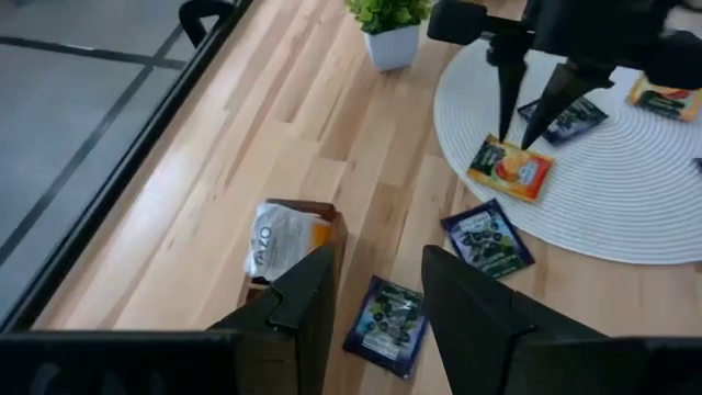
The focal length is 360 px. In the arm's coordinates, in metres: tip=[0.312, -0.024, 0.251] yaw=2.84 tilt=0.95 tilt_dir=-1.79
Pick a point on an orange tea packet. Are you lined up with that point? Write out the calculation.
Orange tea packet: at (512, 170)
Going straight down, the gripper lands at: (395, 377)
Offset right in the image ≈ 0.143 m
Offset up in the image ≈ 0.205 m
Image right, in the arm's axes = (cos(yaw), sin(yaw)) = (cos(2.84), sin(2.84)) = (-0.955, 0.297)
Image up, in the arm's axes = (-sin(yaw), cos(yaw)) = (-0.297, -0.955)
Move = offset right · image right + offset up · image up = 0.143 · (-0.955, 0.297) + 0.205 · (-0.297, -0.955) = (-0.197, -0.153) m
Target = tip + move = (0.312, -0.024) + (-0.197, -0.153) = (0.115, -0.177) m
Distance to move = √((-0.197)² + (-0.153)²) = 0.249 m
Lined up (within 0.02 m)? 0.249 ≥ 0.02, so no
